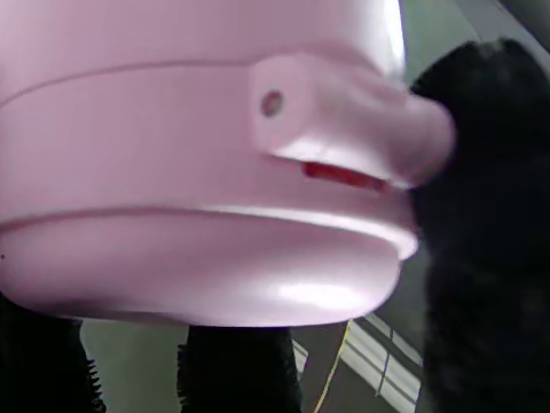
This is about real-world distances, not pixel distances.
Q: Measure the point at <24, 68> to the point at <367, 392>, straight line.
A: 836 mm
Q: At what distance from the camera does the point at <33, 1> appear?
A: 77 mm
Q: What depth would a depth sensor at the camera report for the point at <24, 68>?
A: 76 mm
